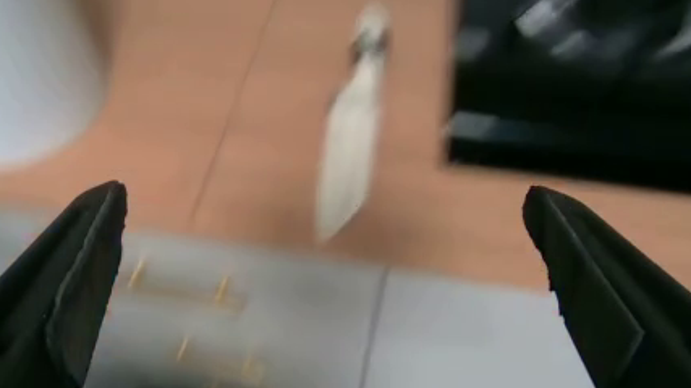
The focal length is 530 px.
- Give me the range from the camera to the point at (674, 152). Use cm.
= 48.7
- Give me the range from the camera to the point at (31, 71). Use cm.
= 40.6
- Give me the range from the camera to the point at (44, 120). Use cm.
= 43.9
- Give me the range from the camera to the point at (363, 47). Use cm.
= 53.3
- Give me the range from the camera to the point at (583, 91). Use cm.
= 52.2
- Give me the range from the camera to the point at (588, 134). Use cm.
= 49.5
